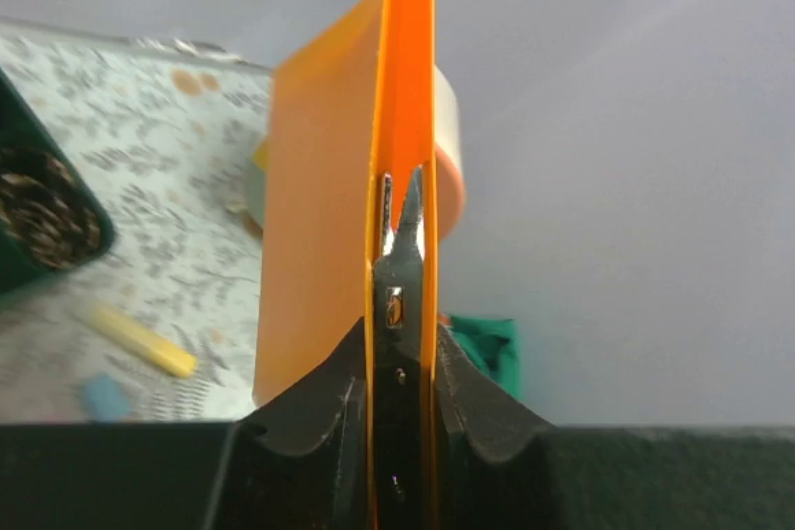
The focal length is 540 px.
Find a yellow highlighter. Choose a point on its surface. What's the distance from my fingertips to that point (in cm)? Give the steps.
Where the fingertips would meet: at (402, 331), depth ≈ 14.9 cm
Yellow highlighter: at (103, 317), depth ≈ 44.0 cm
Ahead = object depth - fingertip depth = 44.0 - 14.9 = 29.1 cm
Right of the fingertips ≈ -24.9 cm
Down from the fingertips ≈ 2.4 cm
Straight-line distance = √(ahead² + right² + down²) = √(29.1² + (-24.9)² + 2.4²) = 38.4 cm
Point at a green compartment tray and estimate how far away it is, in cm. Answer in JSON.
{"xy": [11, 275], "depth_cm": 36.1}
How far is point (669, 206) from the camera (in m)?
0.683
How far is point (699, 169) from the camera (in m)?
0.657
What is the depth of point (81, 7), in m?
0.521
